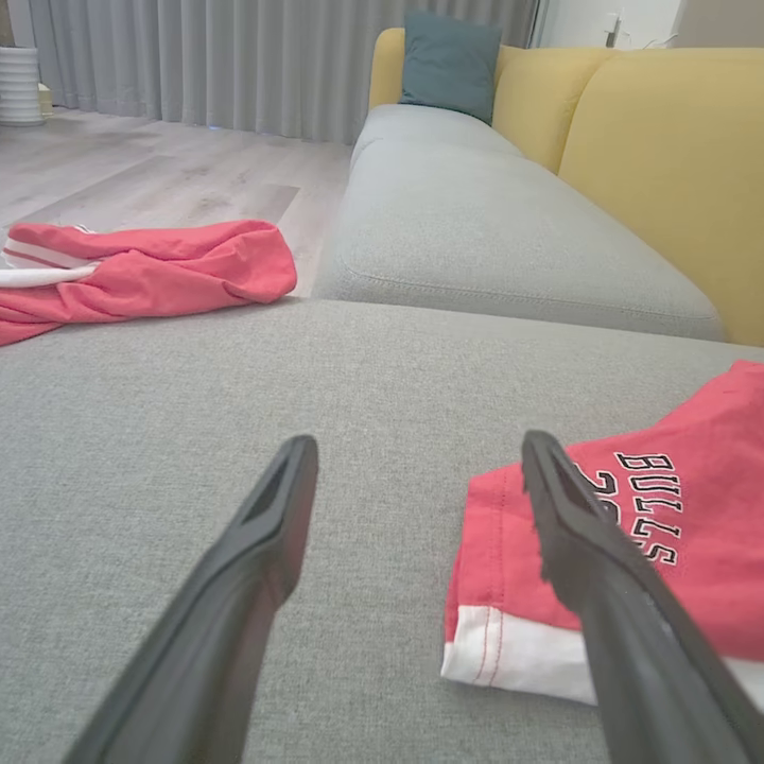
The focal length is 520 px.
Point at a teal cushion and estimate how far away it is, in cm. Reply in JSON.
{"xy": [452, 46], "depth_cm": 240.3}
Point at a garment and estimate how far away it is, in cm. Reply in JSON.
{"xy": [89, 277], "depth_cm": 38.6}
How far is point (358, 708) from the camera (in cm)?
18.1
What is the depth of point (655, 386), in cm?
38.1
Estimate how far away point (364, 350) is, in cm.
37.6
